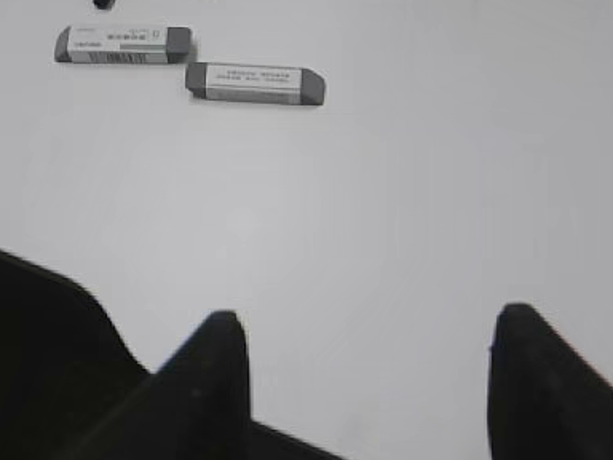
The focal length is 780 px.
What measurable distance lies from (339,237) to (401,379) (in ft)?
0.22

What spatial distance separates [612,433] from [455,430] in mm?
239

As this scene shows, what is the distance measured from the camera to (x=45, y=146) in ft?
1.21

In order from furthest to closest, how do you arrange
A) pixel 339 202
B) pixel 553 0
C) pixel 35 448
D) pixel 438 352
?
pixel 35 448, pixel 553 0, pixel 339 202, pixel 438 352

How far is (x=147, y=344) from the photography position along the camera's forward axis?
0.33 metres

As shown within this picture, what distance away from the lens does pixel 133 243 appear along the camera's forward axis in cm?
34.8

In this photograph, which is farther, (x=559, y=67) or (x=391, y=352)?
(x=559, y=67)

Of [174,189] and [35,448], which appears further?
[35,448]

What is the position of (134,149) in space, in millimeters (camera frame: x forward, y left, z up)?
(366, 78, 37)

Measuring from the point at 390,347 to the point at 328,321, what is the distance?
1.11 inches

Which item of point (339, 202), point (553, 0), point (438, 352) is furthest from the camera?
point (553, 0)

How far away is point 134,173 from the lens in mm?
361

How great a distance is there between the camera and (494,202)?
350 millimetres

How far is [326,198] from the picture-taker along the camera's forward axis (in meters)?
0.35

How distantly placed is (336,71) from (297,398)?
0.520 ft

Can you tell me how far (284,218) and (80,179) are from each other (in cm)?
9.2

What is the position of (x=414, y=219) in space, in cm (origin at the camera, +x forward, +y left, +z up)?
(34.8, -4.8, 0.5)

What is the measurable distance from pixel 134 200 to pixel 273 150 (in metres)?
0.07

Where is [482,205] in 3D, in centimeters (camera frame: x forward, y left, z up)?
(35.0, -8.0, 1.1)

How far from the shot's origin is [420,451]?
1.013ft

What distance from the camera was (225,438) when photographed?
0.342 ft

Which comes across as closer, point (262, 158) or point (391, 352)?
point (391, 352)

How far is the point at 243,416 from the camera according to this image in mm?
116
